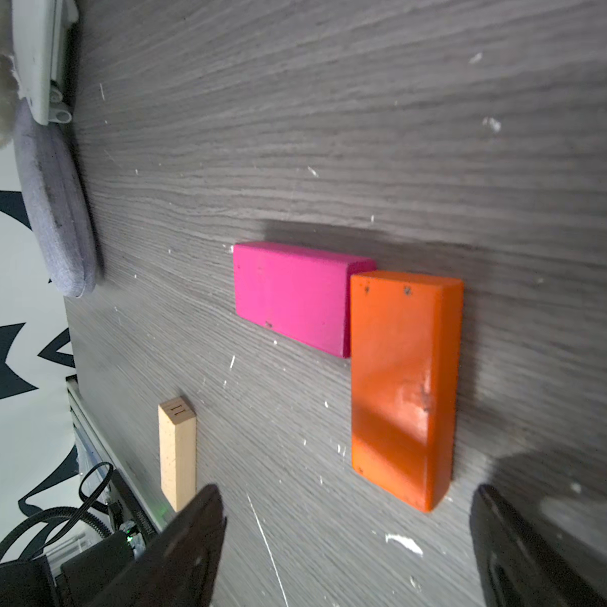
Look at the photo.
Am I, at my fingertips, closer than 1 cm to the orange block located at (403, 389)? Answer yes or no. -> no
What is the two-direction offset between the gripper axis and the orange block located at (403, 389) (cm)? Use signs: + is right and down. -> (1.3, -2.8)
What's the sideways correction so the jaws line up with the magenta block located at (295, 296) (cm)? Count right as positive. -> -2.0
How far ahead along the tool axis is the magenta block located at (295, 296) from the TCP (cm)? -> 4.1
